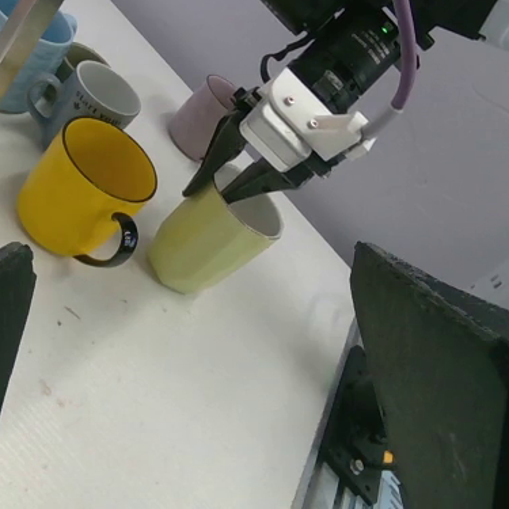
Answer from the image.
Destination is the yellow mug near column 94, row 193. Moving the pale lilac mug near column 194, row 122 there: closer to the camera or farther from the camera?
Closer

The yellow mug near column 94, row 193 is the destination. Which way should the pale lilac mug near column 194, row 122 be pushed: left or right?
Left

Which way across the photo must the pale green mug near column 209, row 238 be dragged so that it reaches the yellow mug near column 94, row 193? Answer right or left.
Left

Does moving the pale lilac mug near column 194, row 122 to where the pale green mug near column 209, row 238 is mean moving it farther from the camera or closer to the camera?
Closer

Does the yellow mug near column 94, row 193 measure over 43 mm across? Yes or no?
Yes

